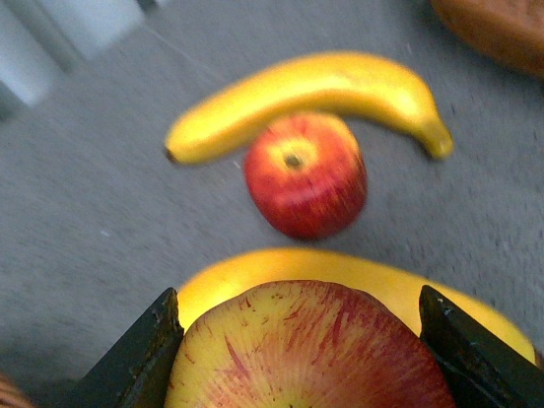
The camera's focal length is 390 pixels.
What's the z-distance of the surface at 336,8 from the camera, in millimeters?
=> Estimated at 352 millimetres.
What's the z-distance of the red apple at 305,364 from the camera, in millimeters?
=> Estimated at 72 millimetres.
What's the z-distance of the surface at 309,237 from the camera, in millimeters?
=> Estimated at 223 millimetres.
What's the z-distance of the surface at 29,200 from the camera, in millimeters?
=> Estimated at 320 millimetres.
What's the z-distance of the surface at 419,249 from the camera, in millimeters?
=> Estimated at 231 millimetres.
What's the z-distance of the surface at 121,182 from the camera, in millimeters?
=> Estimated at 306 millimetres.
how far away is the red apple at 305,364 from the surface at 419,249
Give it in millimeters.
=> I'd say 177 millimetres.
What depth does the camera see the surface at 329,263 at, in millimeters?
=> Its depth is about 200 millimetres.
